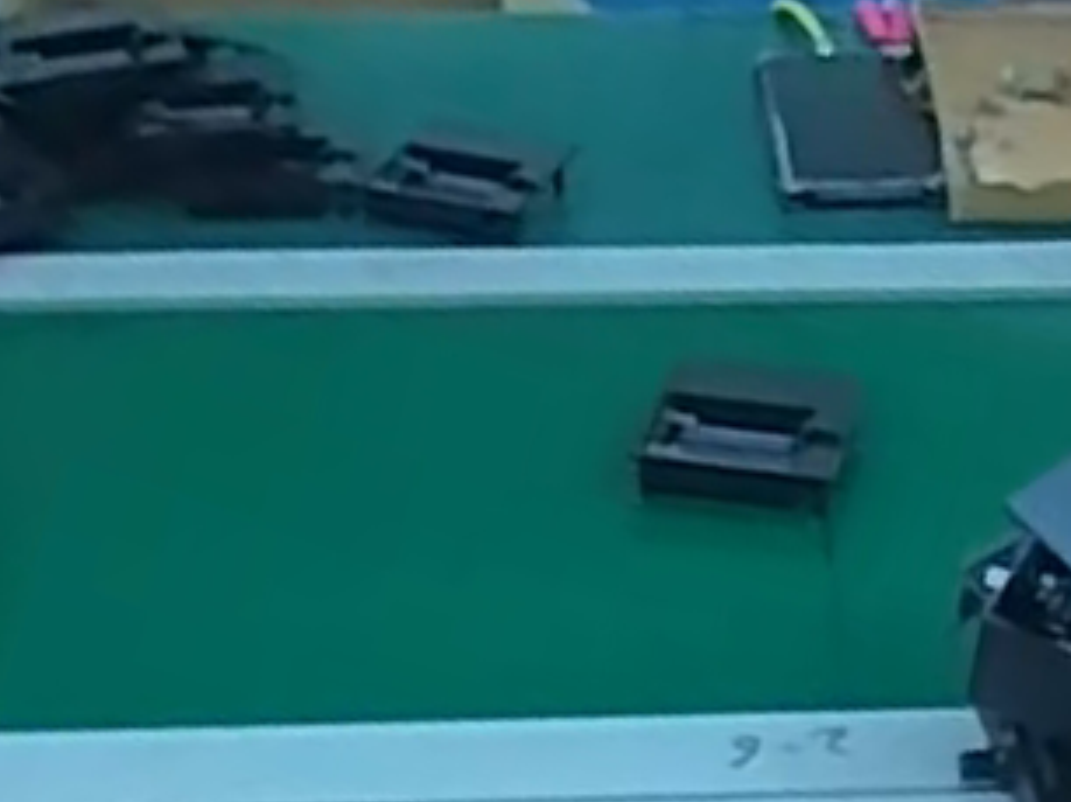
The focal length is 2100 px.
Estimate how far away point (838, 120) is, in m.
1.073
